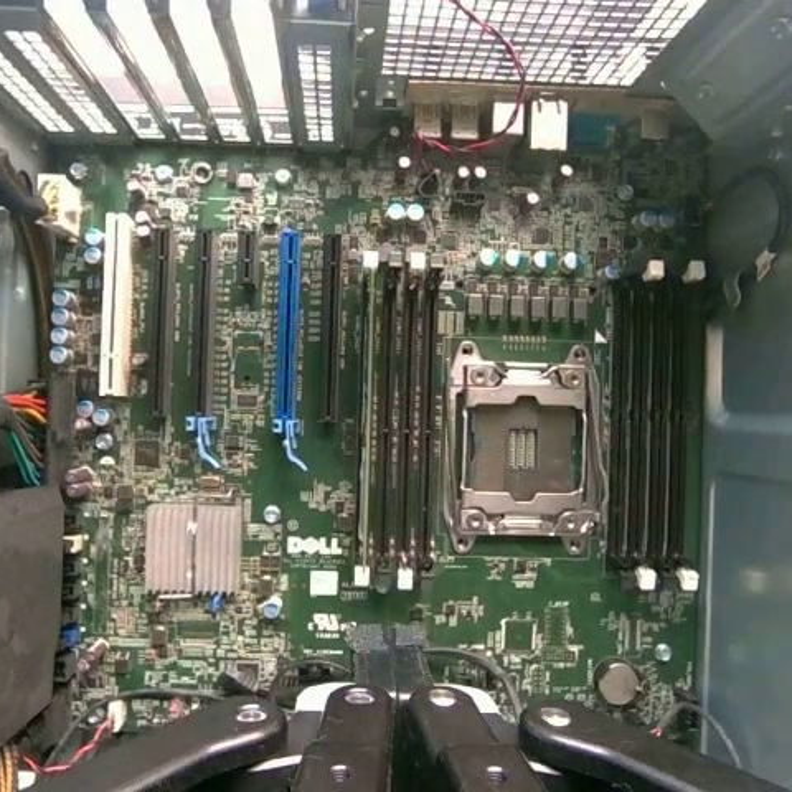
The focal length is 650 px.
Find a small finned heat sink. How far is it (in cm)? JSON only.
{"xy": [193, 550], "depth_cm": 30.9}
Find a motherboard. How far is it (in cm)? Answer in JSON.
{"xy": [325, 619], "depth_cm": 31.8}
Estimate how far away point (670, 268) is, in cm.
31.2
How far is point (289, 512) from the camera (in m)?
0.318
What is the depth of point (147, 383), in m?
0.310
